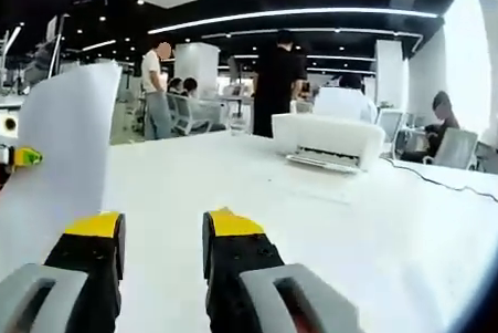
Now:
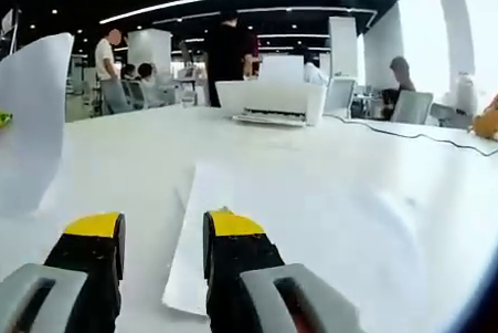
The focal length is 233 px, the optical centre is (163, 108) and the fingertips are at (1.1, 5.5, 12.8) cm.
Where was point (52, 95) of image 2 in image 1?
[91, 134]
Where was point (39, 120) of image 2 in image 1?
[73, 159]
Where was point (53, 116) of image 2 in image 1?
[90, 157]
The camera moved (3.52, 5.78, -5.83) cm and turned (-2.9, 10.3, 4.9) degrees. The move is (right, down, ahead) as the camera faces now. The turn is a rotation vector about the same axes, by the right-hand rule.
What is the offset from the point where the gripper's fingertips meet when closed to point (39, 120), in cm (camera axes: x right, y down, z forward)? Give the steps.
In image 1: (73, 159)
Lens distortion: too large to triangulate
Estimated depth: about 29.7 cm
Right of the camera: about -17.5 cm
Down from the camera: about 1.6 cm
Offset = (right, down, depth) - fingertips = (-17.5, 1.6, 29.7) - (1.1, 5.5, 12.8) = (-18.6, -3.9, 16.9) cm
Between the fingers? no
